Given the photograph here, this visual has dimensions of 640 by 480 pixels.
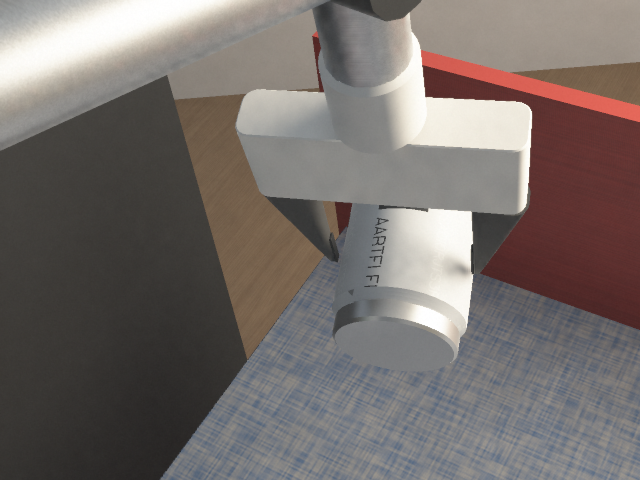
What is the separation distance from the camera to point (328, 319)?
103.2cm

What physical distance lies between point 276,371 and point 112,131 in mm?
333

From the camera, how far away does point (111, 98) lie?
299 millimetres

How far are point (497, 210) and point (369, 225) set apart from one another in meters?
0.113

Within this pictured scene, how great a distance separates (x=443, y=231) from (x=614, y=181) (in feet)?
1.099

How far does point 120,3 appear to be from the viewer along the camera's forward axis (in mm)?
285

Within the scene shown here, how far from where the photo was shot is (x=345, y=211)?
3.617ft

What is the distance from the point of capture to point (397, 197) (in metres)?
0.508

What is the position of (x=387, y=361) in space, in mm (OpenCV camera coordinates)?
(43, 78, 612)

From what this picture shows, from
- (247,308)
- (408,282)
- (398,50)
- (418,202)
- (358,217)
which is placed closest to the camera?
(398,50)

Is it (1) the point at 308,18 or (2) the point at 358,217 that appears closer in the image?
(2) the point at 358,217

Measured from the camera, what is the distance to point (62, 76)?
0.896ft

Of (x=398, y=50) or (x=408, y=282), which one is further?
(x=408, y=282)

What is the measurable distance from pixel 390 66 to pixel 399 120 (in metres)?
0.035

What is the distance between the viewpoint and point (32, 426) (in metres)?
1.122

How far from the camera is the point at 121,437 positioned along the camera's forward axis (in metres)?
1.302

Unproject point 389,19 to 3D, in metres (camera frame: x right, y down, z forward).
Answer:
(0.027, -0.086, 0.369)

